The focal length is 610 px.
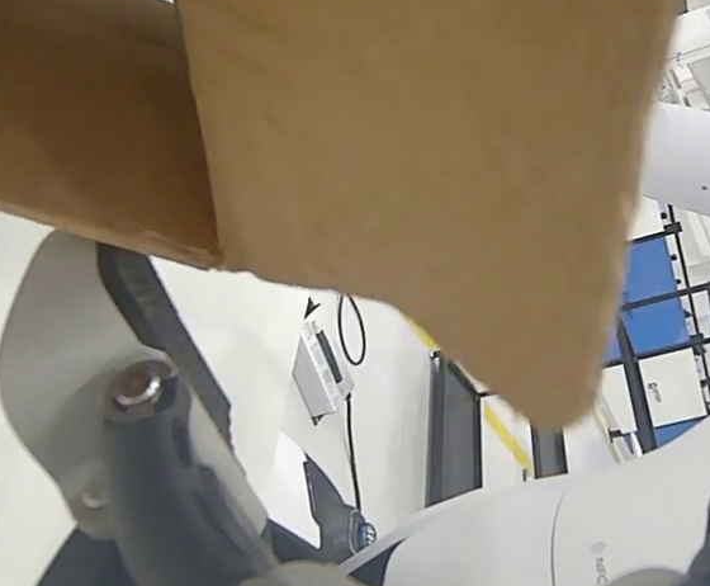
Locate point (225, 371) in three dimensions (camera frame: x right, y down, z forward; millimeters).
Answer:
(-85, 51, 442)

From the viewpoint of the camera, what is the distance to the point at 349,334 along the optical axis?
191.0 centimetres

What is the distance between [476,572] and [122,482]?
0.48 meters

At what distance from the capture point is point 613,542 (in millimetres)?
421

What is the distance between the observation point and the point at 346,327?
6.249ft

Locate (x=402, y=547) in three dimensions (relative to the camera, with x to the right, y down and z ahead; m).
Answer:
(0.046, 0.239, 0.601)

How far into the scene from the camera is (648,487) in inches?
16.83

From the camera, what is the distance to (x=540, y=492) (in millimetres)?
511

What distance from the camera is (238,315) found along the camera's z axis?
0.47 metres

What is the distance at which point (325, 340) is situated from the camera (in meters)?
1.79

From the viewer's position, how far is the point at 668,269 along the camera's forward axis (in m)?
3.36

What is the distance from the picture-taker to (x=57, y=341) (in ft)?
0.29

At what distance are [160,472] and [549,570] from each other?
446 mm

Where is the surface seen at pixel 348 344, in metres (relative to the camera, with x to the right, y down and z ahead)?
(-0.017, 0.151, 1.880)

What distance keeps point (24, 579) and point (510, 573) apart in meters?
0.33

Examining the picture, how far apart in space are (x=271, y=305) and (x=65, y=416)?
427mm

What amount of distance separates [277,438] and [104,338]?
1.320 feet

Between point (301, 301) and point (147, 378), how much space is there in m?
0.46
